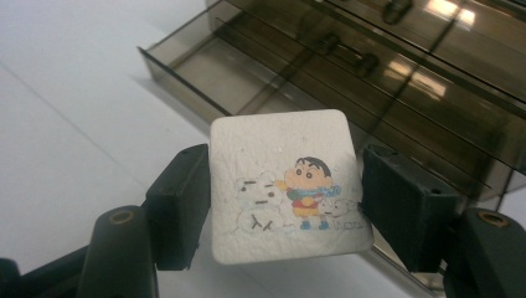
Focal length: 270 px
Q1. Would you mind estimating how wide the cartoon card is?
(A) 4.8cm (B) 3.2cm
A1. (A)

